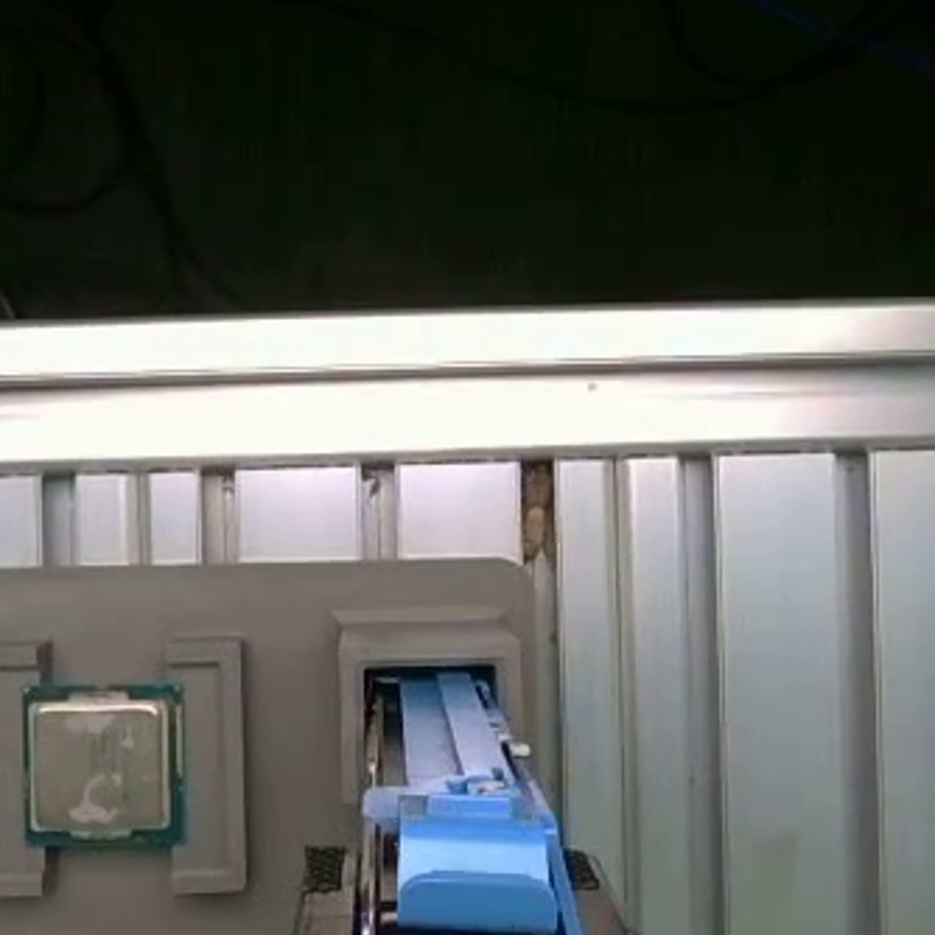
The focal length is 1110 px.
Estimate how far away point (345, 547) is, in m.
0.276
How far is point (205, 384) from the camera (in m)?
0.277
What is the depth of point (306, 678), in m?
0.267
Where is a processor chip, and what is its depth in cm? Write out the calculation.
Pixel: (102, 748)
Edges: (103, 690), (103, 846)
Apparent size = 846 − 690 = 156 px
True size ≈ 3.7 cm
Depth = focal length × true size / apparent size = 1110 × 3.7 / 156 = 26.3 cm
